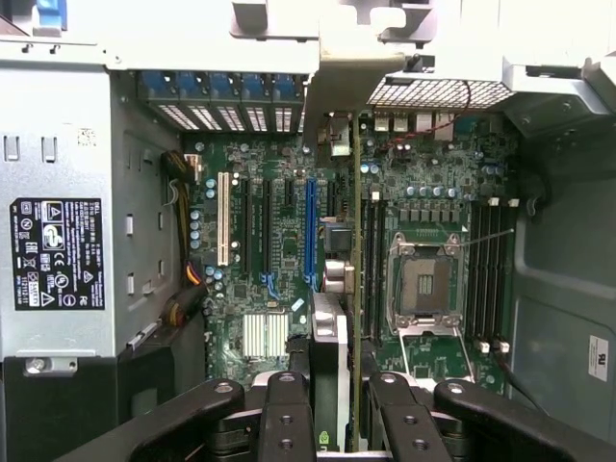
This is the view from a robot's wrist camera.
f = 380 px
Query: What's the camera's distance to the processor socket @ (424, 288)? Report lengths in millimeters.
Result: around 377 mm
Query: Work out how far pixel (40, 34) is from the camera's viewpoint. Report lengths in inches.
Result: around 8.3 in
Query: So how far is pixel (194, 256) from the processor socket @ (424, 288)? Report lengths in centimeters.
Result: around 22.7 cm
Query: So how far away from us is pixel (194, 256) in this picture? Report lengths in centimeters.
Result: around 35.9 cm
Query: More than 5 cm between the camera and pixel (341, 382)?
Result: yes
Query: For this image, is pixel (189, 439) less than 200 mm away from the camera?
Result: yes
